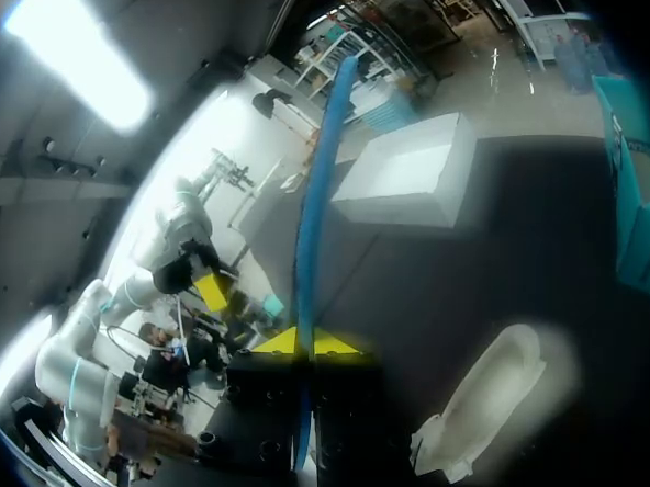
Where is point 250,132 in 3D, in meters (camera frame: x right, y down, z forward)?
(-1.440, -2.223, 4.069)

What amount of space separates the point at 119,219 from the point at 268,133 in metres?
3.387

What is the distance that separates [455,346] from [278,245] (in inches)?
38.25

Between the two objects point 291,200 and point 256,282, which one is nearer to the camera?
point 291,200

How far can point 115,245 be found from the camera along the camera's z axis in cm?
292.2

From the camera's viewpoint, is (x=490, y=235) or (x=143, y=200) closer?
(x=490, y=235)

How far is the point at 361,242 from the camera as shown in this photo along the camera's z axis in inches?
25.29

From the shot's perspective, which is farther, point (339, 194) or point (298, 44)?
point (298, 44)

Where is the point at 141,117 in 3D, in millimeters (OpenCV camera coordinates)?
(-3201, -2261, 2676)

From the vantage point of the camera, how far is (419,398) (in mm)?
281

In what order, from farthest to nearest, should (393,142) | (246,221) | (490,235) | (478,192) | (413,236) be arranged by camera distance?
(246,221), (393,142), (413,236), (478,192), (490,235)

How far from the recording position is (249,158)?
4159 mm

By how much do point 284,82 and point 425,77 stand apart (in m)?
3.030

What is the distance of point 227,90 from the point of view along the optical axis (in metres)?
3.637

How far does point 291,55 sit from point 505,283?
546.3cm

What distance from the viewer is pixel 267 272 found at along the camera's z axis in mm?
1052

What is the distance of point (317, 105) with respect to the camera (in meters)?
4.465

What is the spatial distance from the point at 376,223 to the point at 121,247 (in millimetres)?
4454

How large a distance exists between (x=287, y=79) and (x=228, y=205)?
10.023 ft

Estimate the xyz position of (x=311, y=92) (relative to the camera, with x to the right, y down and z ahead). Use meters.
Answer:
(-0.244, -3.294, 4.294)

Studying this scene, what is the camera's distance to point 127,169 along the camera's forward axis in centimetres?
292.3

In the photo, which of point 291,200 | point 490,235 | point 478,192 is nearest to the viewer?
point 490,235

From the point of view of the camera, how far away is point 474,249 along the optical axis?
1.177ft
